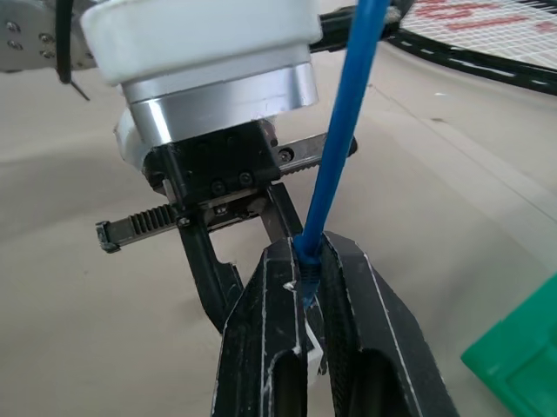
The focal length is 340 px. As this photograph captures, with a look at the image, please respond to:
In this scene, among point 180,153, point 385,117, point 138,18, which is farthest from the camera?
point 385,117

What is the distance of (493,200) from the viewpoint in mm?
232

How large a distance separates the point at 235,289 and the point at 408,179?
6.68 inches

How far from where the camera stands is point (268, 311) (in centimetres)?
6.4

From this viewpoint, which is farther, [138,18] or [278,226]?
[278,226]

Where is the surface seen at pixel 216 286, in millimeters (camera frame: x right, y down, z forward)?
(-21, 28, 127)

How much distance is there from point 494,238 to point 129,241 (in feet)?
0.680

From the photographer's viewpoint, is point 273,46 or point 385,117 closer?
point 273,46

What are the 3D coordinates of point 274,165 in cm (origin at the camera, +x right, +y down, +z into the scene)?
(0.0, -1.6, 12.2)

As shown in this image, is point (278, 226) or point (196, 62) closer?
point (196, 62)

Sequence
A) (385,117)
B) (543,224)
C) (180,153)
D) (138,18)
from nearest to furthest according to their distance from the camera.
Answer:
1. (138,18)
2. (180,153)
3. (543,224)
4. (385,117)

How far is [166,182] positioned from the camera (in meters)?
0.121

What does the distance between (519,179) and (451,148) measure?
0.171 ft

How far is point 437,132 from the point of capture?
0.286m

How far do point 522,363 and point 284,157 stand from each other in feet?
0.392

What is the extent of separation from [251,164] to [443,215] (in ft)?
0.523

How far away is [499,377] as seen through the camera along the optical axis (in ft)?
0.425

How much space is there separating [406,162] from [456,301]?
0.387ft

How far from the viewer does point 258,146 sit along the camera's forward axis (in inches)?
4.70

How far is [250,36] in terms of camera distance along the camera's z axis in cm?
8.1

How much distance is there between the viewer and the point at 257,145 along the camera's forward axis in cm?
11.9

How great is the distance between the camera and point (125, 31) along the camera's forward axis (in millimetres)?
75

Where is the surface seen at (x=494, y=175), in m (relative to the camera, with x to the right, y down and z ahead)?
(0.162, -0.025, 0.250)
